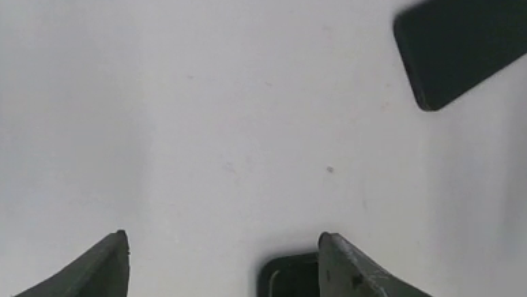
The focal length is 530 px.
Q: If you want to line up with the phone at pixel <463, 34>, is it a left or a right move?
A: It's right for the phone at pixel <463, 34>.
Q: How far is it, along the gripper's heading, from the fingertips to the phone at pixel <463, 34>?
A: 22.6 centimetres along the approach axis.
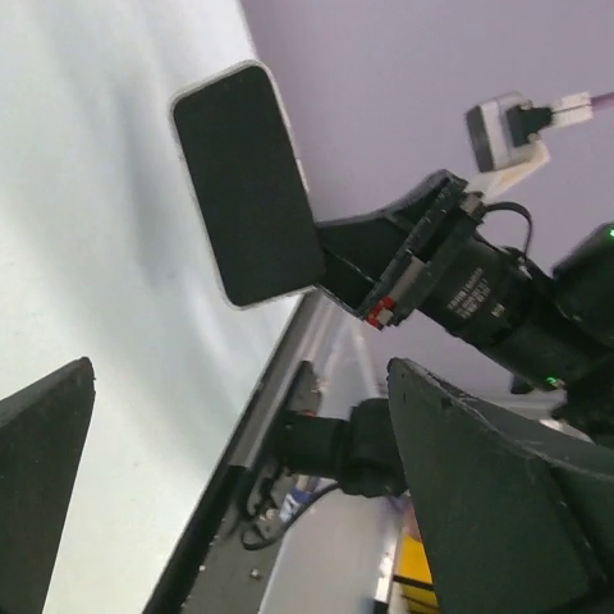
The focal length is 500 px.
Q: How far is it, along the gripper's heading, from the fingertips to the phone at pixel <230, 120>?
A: 21.1 centimetres along the approach axis.
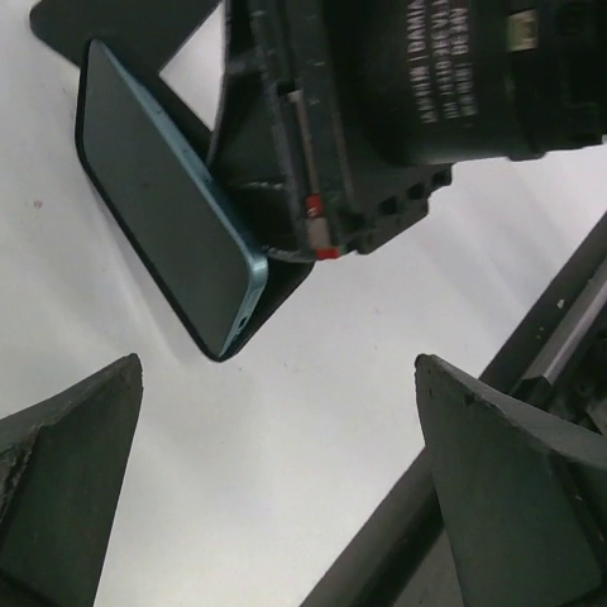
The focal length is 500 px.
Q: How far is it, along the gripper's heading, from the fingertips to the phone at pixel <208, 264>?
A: 5.1 centimetres along the approach axis.
